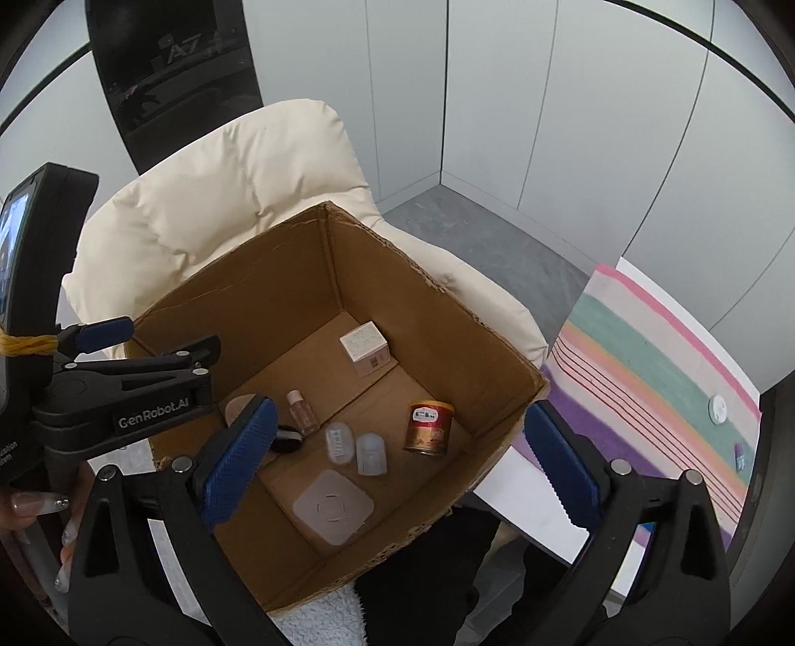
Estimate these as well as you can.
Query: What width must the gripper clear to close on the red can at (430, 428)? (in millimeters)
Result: 53 millimeters
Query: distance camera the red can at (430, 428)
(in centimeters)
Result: 34.3 centimeters
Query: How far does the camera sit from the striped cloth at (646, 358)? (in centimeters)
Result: 38.2 centimeters
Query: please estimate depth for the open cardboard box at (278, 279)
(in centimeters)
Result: 34.6 centimeters
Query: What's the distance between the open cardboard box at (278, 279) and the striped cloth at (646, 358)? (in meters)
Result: 0.568 meters
